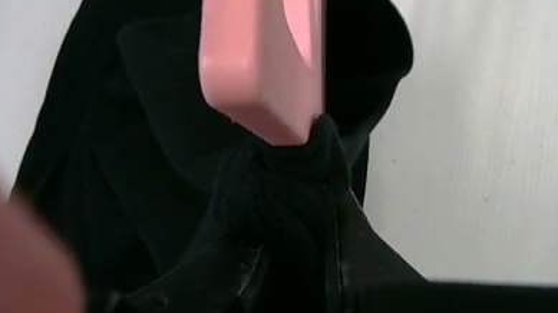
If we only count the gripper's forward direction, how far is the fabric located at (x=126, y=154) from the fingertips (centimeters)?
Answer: The fabric located at (x=126, y=154): 16 cm.
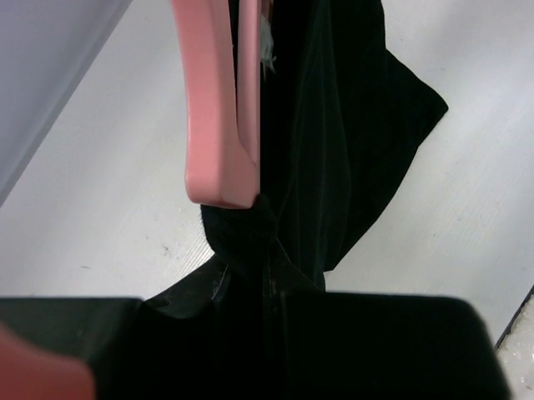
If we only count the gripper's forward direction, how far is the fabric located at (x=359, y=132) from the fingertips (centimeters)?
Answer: The fabric located at (x=359, y=132): 26 cm.
